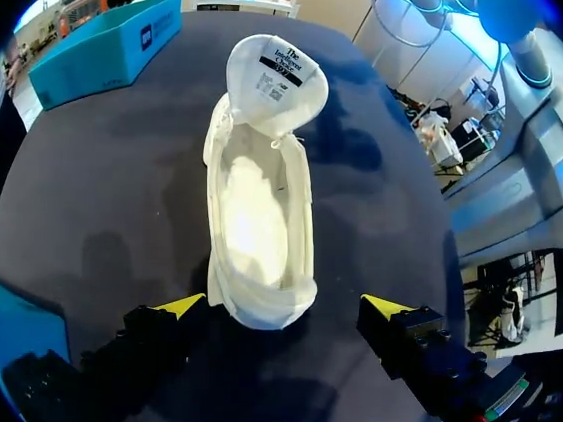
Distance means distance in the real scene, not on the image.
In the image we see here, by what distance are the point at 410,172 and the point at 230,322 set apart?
0.390 m

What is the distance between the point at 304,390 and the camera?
0.558 ft

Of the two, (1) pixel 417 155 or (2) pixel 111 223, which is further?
(1) pixel 417 155

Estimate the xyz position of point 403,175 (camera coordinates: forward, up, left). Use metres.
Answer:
(0.340, 0.067, -0.224)

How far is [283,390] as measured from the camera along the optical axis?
0.166 m

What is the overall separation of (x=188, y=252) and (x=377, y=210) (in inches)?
10.15

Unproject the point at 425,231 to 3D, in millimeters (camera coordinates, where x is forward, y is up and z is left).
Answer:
(302, -33, -247)

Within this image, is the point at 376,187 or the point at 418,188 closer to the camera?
the point at 376,187

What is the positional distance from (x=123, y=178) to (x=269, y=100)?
20.9cm

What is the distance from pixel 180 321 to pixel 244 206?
175mm

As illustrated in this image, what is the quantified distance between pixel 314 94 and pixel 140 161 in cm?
23.5

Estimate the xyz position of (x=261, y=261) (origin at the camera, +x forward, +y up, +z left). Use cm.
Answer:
(21.9, -5.3, 2.1)

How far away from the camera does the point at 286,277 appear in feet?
0.713

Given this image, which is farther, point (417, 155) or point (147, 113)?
point (417, 155)

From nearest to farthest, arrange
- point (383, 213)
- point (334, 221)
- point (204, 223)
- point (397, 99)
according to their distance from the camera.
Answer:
point (204, 223) < point (334, 221) < point (383, 213) < point (397, 99)

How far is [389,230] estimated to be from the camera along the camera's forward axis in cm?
28.0

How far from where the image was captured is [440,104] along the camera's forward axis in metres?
1.826

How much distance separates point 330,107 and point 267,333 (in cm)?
38.2

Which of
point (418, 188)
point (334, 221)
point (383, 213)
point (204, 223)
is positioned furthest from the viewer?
point (418, 188)

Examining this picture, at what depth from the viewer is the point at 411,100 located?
2065 millimetres

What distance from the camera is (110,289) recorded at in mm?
164

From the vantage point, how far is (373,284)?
241mm

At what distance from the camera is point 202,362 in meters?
0.162
